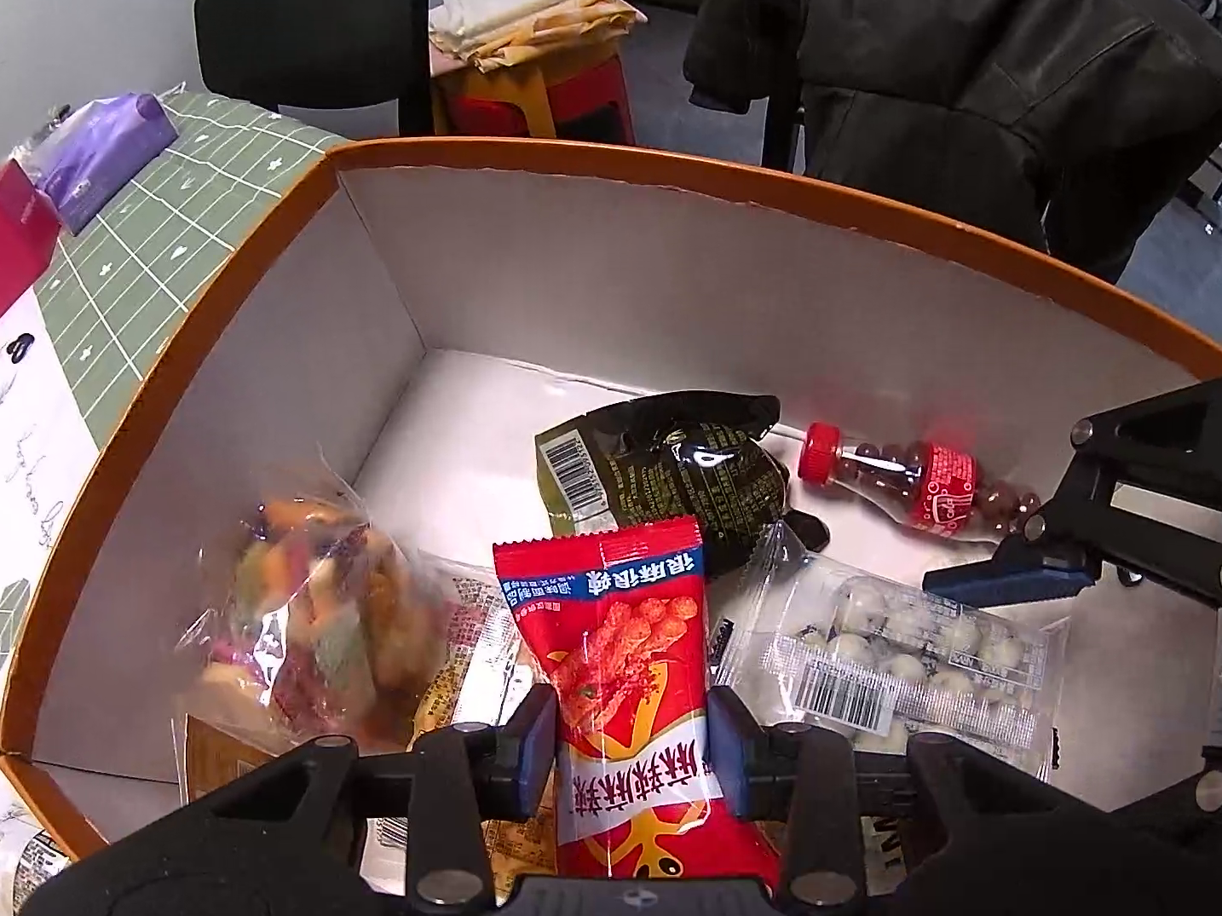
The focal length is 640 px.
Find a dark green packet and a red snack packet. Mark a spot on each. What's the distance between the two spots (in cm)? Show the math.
Dark green packet: pixel (688, 476), depth: about 20.9 cm
Red snack packet: pixel (628, 653), depth: about 15.6 cm
Difference across the image: about 5.3 cm
Depth difference = 20.9 - 15.6 = 5.3 cm
Straight-line distance = sqrt(difference across the image^2 + depth difference^2) = sqrt(5.3^2 + 5.3^2) = 7.5 cm
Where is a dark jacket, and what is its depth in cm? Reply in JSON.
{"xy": [1020, 108], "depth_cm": 35.3}
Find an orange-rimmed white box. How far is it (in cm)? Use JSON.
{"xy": [281, 365], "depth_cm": 18.2}
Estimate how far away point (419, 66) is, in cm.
42.1
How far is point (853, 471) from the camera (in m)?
0.21
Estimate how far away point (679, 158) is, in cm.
14.0
